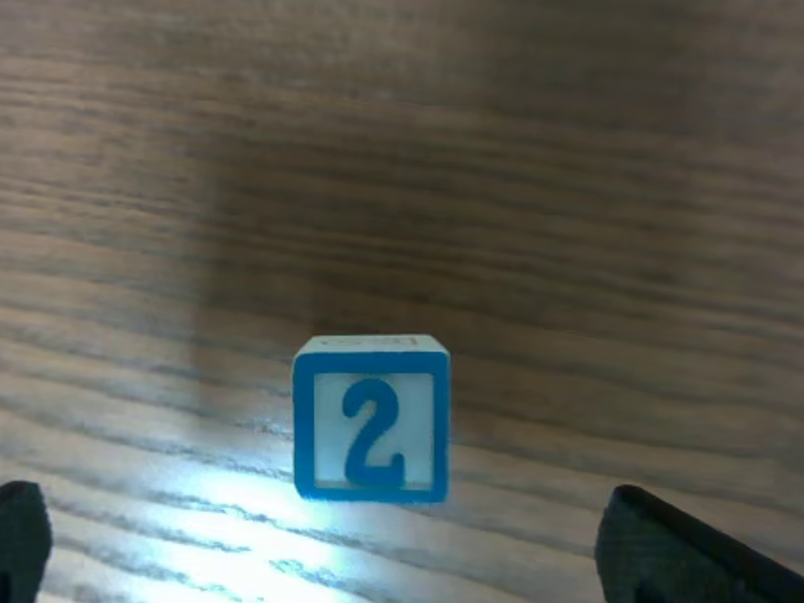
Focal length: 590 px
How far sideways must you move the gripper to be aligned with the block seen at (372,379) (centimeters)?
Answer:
1.1 centimeters to the right
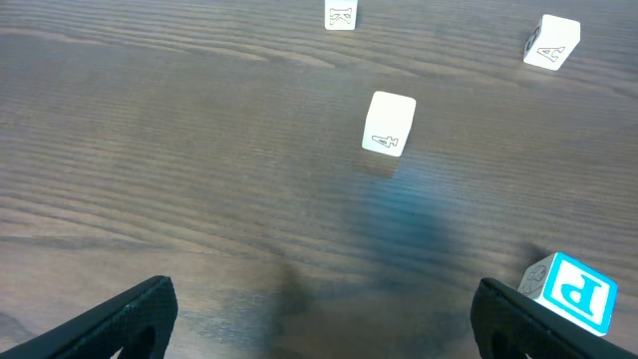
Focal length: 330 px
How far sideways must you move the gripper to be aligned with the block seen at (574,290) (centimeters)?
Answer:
12.4 centimeters to the right
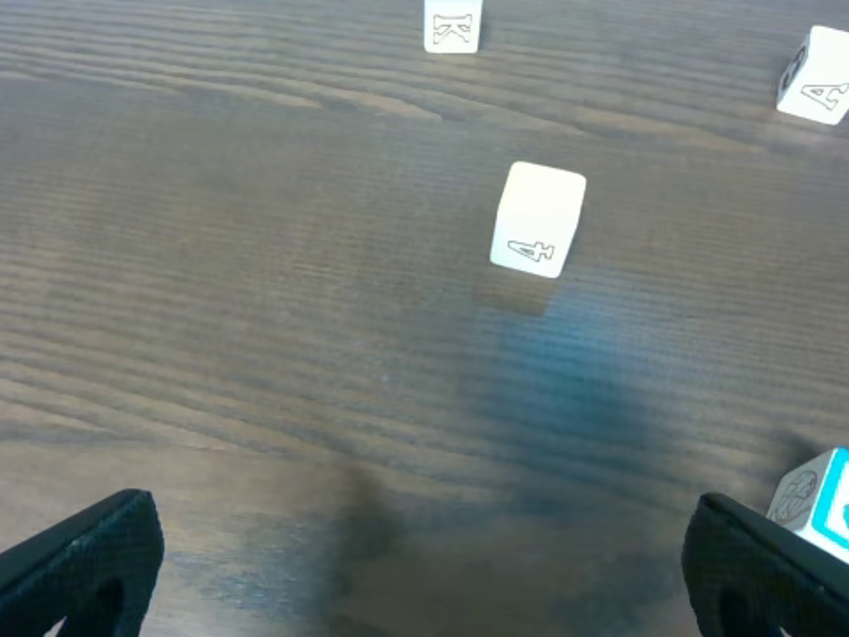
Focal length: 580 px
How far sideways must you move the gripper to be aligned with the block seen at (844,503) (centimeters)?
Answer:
11.9 centimeters to the right
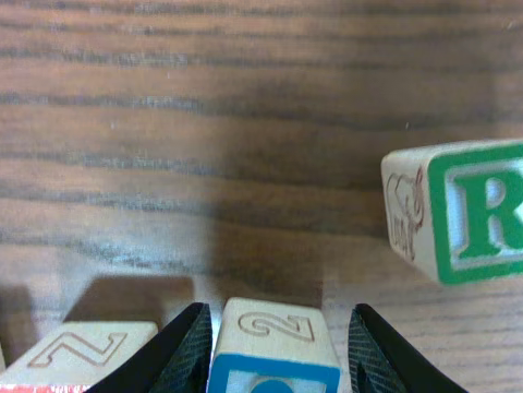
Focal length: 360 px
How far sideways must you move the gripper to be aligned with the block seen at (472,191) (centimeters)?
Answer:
4.3 centimeters to the right
